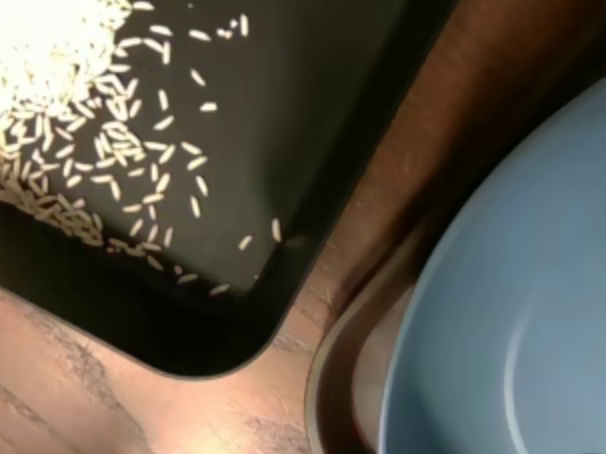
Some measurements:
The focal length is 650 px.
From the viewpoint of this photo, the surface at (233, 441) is 8 in away.
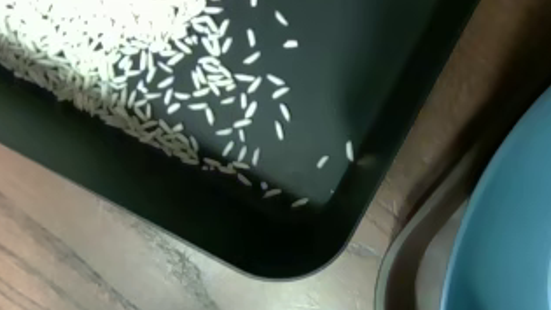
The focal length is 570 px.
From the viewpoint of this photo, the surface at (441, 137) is 8 in away.
